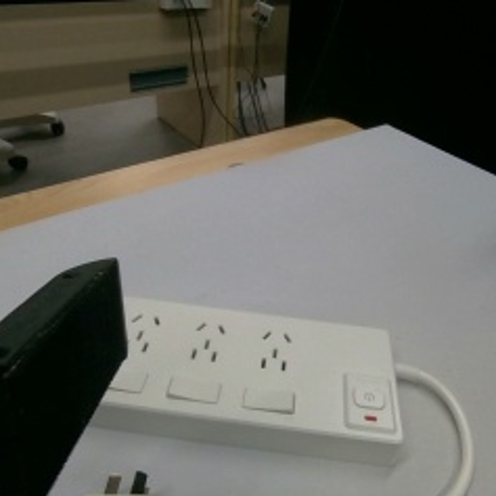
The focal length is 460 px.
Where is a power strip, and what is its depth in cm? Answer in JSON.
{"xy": [243, 379], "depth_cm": 27.2}
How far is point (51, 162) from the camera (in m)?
1.70
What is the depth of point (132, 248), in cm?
40.3
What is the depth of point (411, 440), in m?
0.27
